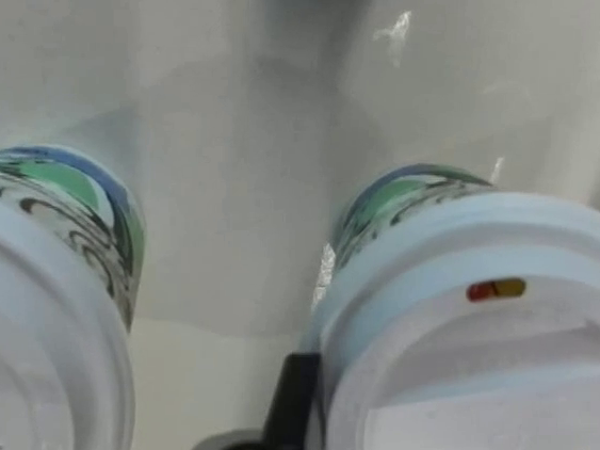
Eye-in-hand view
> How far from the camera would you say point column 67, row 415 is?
15.4 cm.
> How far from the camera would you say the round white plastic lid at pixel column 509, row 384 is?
15.3 cm.
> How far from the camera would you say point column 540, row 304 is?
14.6 cm.
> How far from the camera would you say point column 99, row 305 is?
16.3 cm.
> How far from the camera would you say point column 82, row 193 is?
21.9 cm.
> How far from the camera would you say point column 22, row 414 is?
15.3 cm.
